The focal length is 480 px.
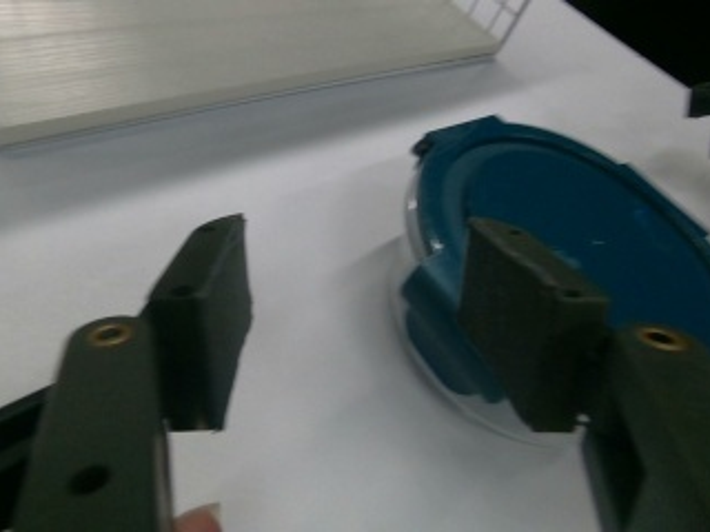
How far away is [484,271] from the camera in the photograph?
0.101 metres

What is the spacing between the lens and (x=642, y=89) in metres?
0.502

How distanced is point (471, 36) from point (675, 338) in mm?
400

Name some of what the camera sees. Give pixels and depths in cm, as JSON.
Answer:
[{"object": "container", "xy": [586, 222], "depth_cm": 22.2}]

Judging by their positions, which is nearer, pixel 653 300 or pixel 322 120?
pixel 653 300

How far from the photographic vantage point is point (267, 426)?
0.177 m

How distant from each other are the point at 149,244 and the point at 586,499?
21.5cm

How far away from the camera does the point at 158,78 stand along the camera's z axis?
25.5 centimetres

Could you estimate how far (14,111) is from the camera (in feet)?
0.685

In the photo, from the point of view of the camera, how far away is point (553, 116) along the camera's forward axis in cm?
40.7

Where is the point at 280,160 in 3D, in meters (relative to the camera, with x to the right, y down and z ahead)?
(-0.042, -0.059, 0.267)

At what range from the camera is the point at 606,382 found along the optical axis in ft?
0.248

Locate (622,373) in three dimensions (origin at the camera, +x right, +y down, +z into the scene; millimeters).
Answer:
(38, 15, 71)

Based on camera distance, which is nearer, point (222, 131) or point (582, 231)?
point (582, 231)

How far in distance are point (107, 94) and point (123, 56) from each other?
37 mm

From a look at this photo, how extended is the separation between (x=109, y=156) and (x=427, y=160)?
0.152 m

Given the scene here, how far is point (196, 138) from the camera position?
10.04 inches

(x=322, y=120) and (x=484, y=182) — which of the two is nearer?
(x=484, y=182)
